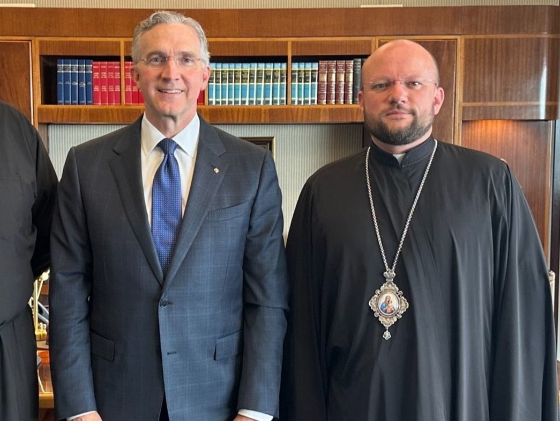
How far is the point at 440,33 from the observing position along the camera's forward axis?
185 inches

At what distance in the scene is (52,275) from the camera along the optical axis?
1.77 metres

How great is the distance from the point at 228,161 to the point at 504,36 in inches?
133

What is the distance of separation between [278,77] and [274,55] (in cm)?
13

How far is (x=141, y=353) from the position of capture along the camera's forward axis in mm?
1741

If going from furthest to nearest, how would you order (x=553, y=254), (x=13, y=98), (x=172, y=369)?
(x=553, y=254)
(x=13, y=98)
(x=172, y=369)

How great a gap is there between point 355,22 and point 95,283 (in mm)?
3234

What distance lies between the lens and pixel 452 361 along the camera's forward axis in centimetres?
193

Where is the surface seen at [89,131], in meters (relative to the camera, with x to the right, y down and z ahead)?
(-1.27, -0.52, 5.08)

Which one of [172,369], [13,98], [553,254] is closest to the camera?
[172,369]

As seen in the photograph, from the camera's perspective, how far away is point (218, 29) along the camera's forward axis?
15.0 feet

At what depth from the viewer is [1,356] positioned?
5.66 feet

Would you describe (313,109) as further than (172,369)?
Yes

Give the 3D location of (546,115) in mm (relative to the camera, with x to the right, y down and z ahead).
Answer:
(1592, -567, 4847)

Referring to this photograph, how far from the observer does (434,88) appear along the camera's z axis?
2.04 meters

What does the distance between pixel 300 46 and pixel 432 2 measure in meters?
1.16

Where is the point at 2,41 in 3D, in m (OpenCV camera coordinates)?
(-1.60, -0.97, 4.36)

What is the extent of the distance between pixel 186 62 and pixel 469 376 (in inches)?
40.2

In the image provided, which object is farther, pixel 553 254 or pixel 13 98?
pixel 553 254

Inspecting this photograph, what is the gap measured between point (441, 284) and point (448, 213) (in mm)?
177

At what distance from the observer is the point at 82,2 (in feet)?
16.5

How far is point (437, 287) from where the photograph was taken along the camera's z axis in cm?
193
